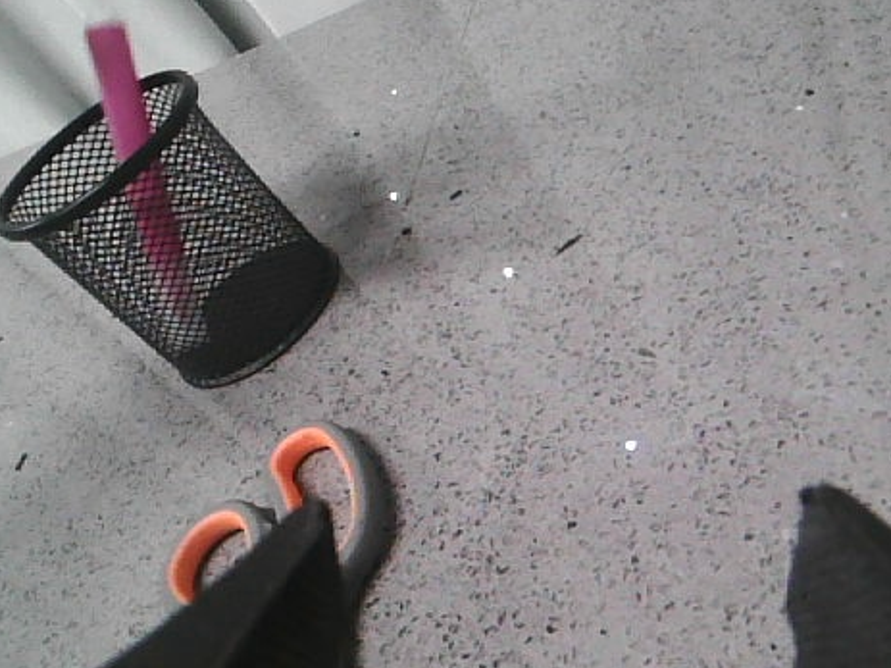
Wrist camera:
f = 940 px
Estimate how much forward motion is left before the fingertips draw level with the bin at pixel (239,280). A rough figure will do. Write numbers in words.
Twenty-six centimetres
Is the scissors at pixel (343,491) to the gripper's left or to its right?
Left
How do I reposition the tool tip sideways and up or down so it's aimed at the pen at pixel (127,128)? A rough figure will do. Write numbers in words.
Left: sixteen centimetres / up: one centimetre
Do I correct left or right to get aligned with the bin at pixel (239,280)?
Left
